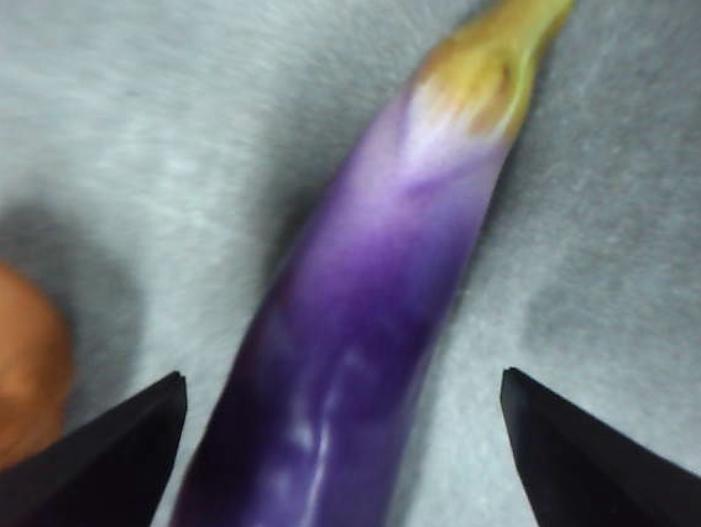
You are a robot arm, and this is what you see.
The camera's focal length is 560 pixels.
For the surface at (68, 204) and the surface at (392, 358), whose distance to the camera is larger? The surface at (68, 204).
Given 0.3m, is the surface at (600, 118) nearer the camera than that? Yes.
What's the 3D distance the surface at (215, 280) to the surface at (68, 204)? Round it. Approx. 0.04m.
